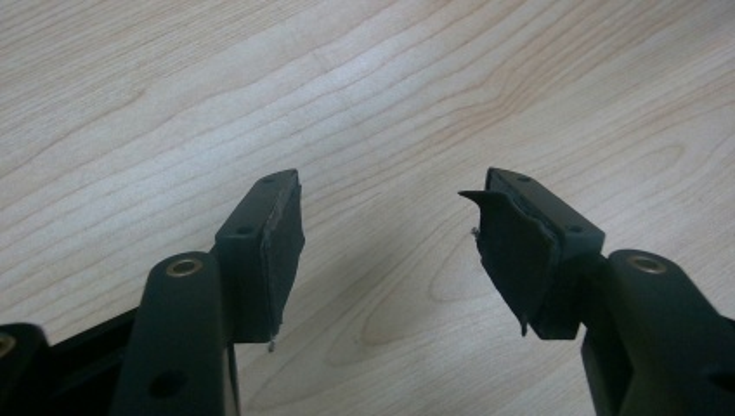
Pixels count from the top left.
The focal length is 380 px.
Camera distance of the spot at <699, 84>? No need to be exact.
roughly 16 centimetres
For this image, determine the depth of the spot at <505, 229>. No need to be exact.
roughly 10 centimetres
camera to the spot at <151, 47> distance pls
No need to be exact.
roughly 16 centimetres
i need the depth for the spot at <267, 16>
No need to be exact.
roughly 16 centimetres
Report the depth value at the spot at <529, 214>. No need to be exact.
roughly 9 centimetres
